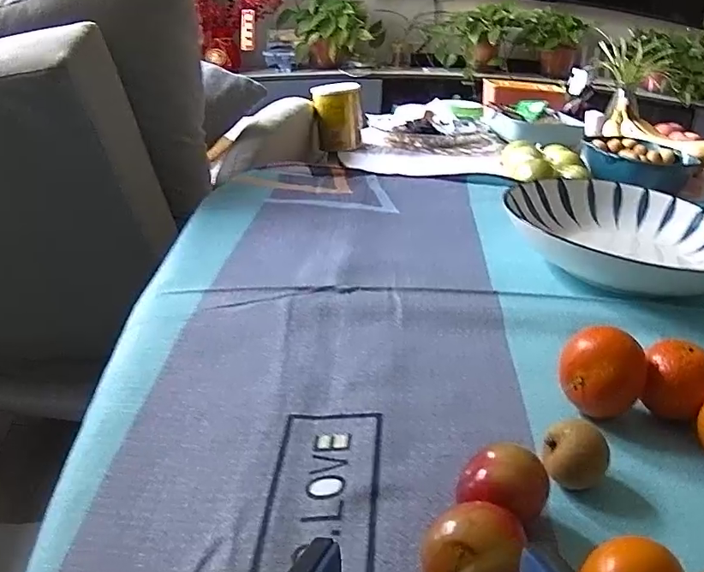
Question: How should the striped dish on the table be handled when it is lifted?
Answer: Grip it firmly and keep it level.

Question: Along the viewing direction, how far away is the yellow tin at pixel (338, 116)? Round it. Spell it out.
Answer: One hundred fifteen centimetres

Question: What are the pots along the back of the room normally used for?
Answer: Holding growing plants.

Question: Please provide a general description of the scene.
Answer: The scene shows an indoor living area with a table covered by a grey and turquoise cloth, on which various items are arranged. Upholstered seating stands to the left of the table. Green leafy plants line the background.

